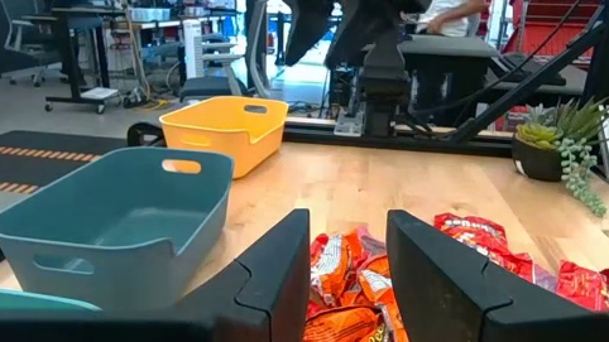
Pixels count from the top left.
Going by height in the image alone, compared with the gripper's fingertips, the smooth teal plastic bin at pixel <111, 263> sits lower.
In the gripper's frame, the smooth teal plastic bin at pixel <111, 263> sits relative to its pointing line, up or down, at 11.2 cm down.
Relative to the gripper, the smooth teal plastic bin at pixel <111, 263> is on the left.
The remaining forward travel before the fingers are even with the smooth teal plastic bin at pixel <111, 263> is 14.3 cm.
